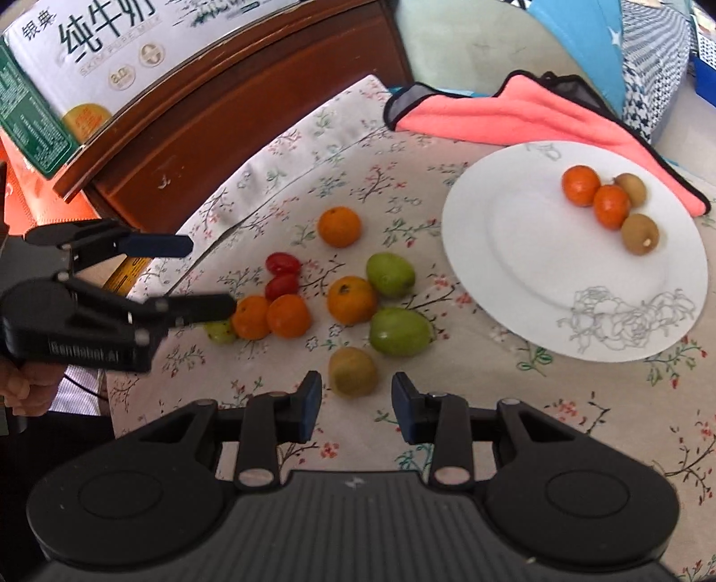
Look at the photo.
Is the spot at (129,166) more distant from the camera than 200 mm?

Yes

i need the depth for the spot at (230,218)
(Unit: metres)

0.335 m

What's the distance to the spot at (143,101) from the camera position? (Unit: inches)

9.3 in

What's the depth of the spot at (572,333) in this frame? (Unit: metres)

0.150 m

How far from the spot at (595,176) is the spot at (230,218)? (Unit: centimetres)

34.3 cm

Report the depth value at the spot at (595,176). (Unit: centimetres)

17.9 cm

